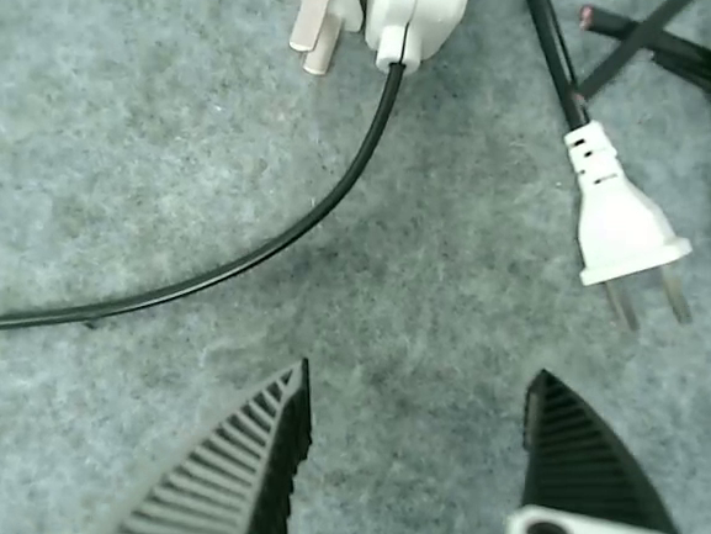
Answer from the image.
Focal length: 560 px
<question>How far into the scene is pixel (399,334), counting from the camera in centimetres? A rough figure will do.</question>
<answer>12</answer>
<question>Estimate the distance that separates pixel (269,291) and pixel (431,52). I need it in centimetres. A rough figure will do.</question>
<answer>6</answer>
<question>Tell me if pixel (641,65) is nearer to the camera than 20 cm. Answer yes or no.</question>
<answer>Yes</answer>
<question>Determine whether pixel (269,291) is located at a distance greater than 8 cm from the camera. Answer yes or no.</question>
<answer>Yes</answer>
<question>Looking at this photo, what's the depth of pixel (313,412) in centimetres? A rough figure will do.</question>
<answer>12</answer>
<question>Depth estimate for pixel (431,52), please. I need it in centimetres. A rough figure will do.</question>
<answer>12</answer>
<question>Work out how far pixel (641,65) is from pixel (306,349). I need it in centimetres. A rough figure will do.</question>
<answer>10</answer>
